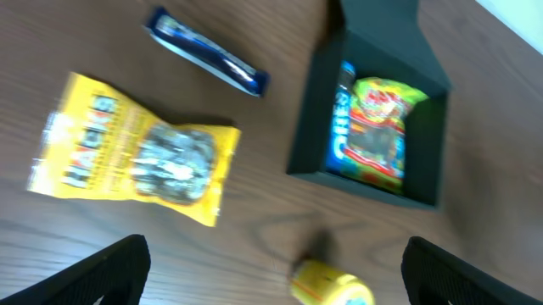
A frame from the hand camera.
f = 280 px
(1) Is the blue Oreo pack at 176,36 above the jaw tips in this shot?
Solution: yes
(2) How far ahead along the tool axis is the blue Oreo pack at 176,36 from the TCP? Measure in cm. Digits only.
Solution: 24.9
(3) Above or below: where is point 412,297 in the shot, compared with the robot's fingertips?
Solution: below
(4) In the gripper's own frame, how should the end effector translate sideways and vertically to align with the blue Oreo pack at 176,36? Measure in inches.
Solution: left 4.1; up 2.1
